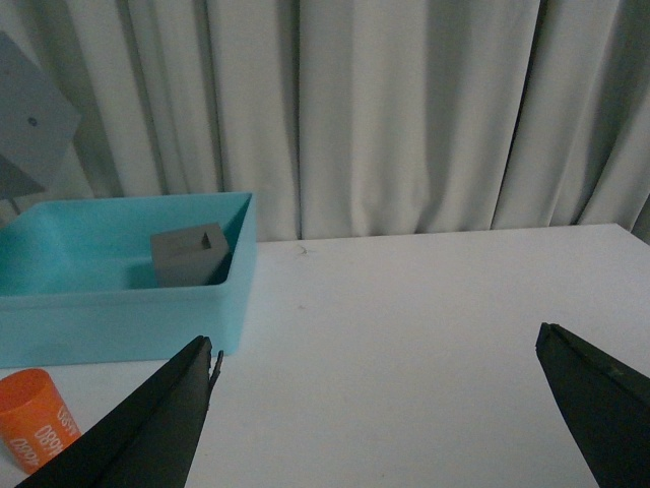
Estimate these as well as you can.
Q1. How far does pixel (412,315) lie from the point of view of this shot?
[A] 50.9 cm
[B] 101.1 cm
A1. [A] 50.9 cm

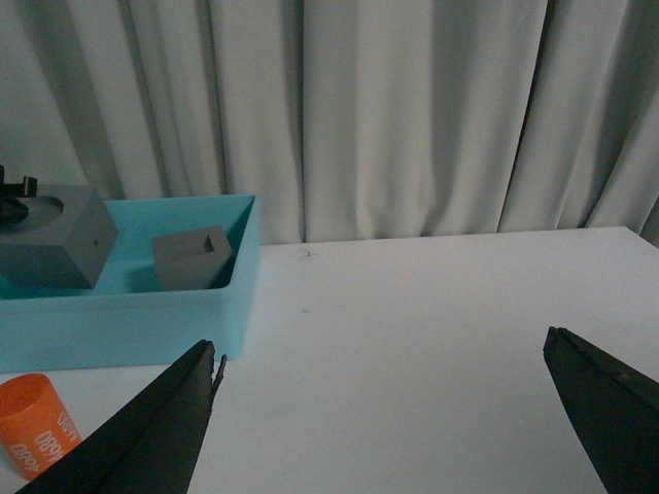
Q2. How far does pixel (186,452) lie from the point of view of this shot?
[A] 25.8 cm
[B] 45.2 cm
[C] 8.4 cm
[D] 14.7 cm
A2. [C] 8.4 cm

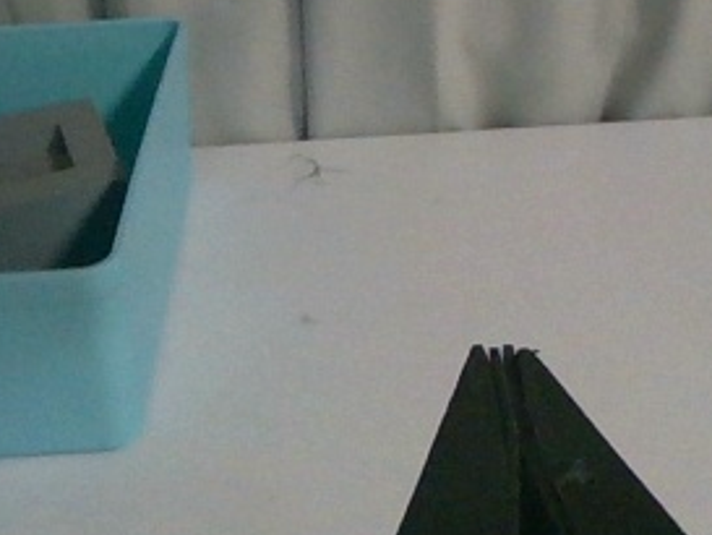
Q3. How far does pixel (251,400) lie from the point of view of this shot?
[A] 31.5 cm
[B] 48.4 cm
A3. [B] 48.4 cm

